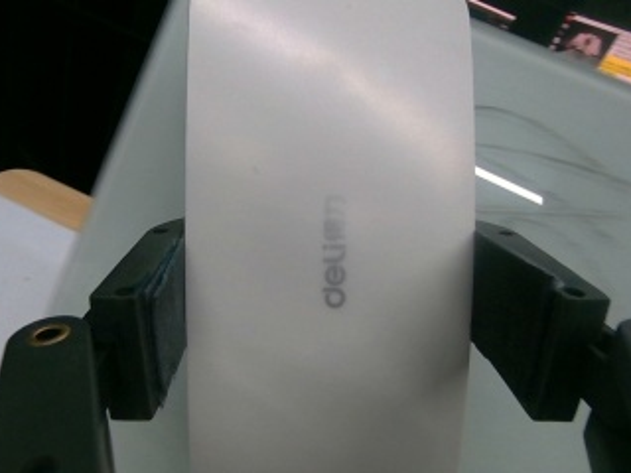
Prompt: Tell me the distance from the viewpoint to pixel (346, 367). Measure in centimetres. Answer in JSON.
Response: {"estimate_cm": 9.2}

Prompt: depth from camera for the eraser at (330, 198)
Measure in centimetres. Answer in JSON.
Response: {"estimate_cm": 9.0}

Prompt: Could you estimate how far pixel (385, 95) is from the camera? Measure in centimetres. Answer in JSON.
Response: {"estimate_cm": 9.1}

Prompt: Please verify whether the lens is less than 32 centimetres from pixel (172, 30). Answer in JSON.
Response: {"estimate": true}

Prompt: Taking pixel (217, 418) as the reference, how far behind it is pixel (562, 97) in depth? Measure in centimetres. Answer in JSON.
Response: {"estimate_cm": 4.2}

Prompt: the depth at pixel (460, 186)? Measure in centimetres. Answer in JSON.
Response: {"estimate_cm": 9.2}

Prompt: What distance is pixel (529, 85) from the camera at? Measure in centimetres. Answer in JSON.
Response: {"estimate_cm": 13.3}

